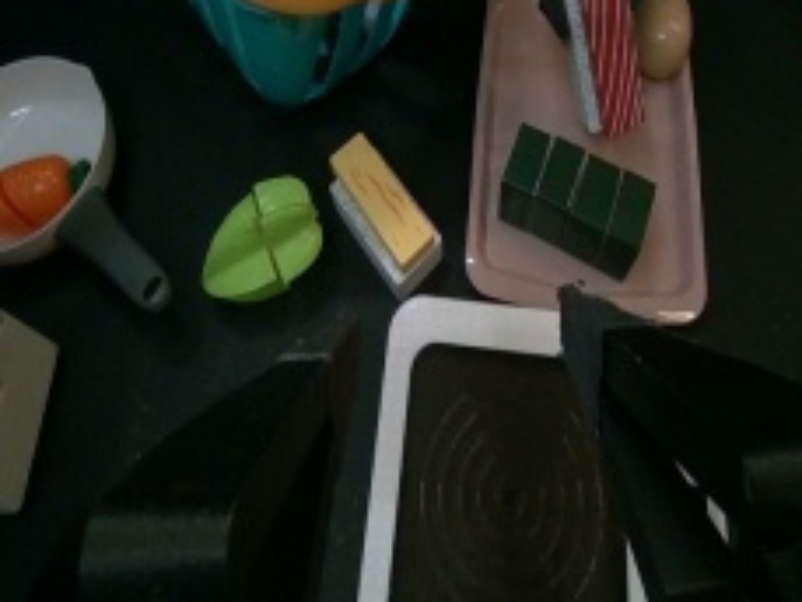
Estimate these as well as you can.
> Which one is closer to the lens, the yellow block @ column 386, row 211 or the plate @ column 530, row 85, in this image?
The yellow block
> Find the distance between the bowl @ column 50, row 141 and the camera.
36.8 centimetres
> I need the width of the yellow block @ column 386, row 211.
3.7 centimetres
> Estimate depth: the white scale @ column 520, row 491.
26.4 centimetres
